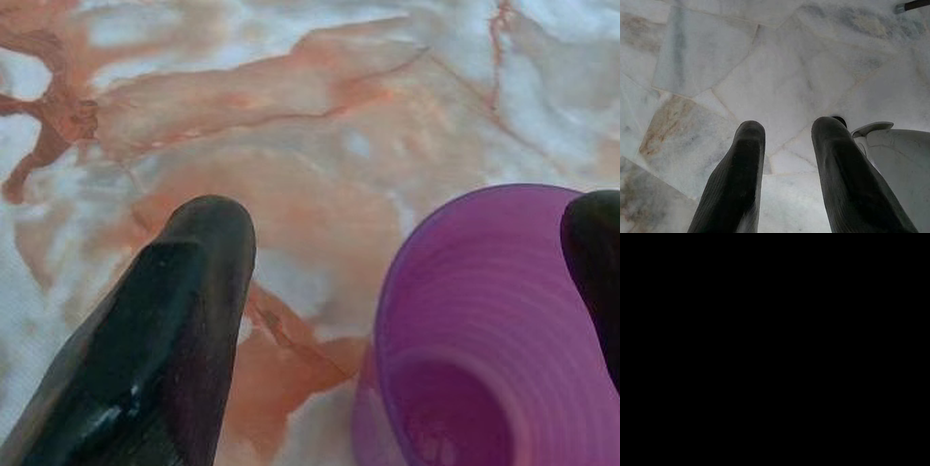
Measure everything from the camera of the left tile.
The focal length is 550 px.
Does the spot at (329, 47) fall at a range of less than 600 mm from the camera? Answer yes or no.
yes

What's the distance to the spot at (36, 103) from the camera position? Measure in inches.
8.7

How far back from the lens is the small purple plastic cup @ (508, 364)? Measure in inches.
6.8

